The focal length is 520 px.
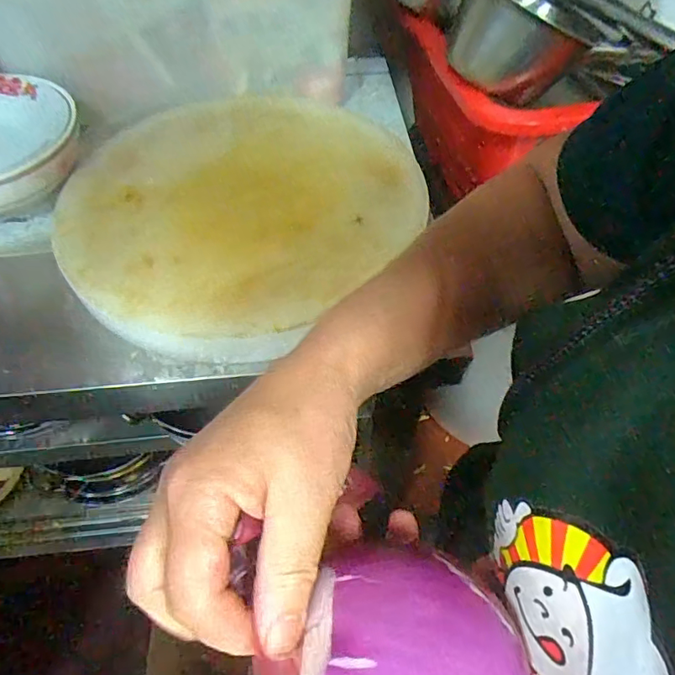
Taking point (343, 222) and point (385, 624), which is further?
point (343, 222)

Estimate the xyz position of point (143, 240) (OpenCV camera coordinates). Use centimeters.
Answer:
(-18.9, -9.5, 50.7)

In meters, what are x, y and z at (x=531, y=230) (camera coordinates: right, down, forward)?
(0.111, -0.061, 0.297)

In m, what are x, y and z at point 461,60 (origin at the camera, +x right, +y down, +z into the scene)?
(0.142, -0.316, 0.593)

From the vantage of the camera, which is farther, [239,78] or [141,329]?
[239,78]

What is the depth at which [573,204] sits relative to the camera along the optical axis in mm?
286

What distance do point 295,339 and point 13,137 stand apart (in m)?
0.390

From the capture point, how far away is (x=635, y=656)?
0.534 feet

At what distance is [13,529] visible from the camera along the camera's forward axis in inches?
35.46

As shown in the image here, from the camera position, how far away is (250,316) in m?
0.446

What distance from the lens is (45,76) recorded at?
1.969 ft

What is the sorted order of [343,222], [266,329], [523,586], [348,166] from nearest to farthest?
[523,586]
[266,329]
[343,222]
[348,166]

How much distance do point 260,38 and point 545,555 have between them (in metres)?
0.651

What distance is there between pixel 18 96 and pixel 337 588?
611 mm

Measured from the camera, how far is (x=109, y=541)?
37.09 inches

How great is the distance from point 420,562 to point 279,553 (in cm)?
5.5

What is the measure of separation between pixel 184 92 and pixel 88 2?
0.187m

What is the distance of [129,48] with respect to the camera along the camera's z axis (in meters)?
0.581

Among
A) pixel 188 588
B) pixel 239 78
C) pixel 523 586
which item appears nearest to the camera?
pixel 188 588

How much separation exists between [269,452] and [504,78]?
55.4cm

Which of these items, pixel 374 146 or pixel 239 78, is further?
pixel 239 78

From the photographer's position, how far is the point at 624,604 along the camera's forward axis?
0.170 metres

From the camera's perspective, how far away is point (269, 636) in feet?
0.605
